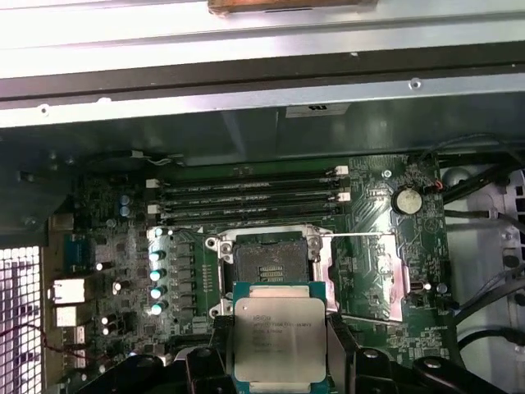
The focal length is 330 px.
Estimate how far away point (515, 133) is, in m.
0.21
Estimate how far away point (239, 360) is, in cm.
15.0
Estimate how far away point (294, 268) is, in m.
0.26
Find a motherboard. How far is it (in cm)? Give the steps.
Pixel: (162, 241)
Edges: (65, 274), (447, 258)
Span in the image = √((447 − 65)² + (274 − 258)²) = 382 px
Physical span ≈ 30.3 cm
Distance = focal length × physical span ÷ span in the image = 330 × 30.3 ÷ 382 = 26.2 cm
